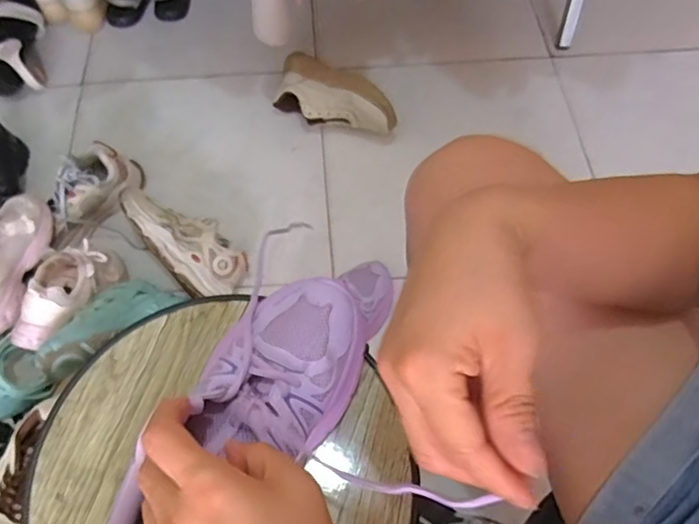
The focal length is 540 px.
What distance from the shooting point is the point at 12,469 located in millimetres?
595

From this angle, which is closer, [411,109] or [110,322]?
[110,322]

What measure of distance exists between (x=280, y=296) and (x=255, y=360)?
6.0 cm

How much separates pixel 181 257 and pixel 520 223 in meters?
0.654

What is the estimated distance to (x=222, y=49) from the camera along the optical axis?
3.962ft

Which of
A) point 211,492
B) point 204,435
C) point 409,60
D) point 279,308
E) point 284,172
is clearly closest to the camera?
point 211,492

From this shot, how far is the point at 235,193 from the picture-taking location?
0.999m

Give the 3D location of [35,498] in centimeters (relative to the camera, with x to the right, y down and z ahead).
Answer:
(-22.5, 16.9, 37.4)

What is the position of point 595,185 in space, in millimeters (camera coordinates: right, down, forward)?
(152, -48, 347)

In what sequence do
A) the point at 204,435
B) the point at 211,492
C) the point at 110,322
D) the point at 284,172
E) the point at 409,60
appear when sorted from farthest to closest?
the point at 409,60 > the point at 284,172 > the point at 110,322 > the point at 204,435 > the point at 211,492

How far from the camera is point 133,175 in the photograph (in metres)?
0.964

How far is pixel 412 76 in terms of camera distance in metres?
1.039

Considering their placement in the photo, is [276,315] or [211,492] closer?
[211,492]

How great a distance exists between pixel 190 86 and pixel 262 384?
84.9 cm

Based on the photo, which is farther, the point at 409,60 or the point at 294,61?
the point at 409,60

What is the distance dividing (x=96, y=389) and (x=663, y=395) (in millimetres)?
417

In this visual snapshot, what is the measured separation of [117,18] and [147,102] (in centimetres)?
28.9

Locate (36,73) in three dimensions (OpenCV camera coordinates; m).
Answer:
(-0.621, -0.374, 1.043)

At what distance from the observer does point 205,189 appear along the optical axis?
1000mm

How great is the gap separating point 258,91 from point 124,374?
2.678 ft

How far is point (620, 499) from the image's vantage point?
1.310 feet

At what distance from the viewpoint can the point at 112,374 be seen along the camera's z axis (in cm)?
41.5

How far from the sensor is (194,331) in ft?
1.422
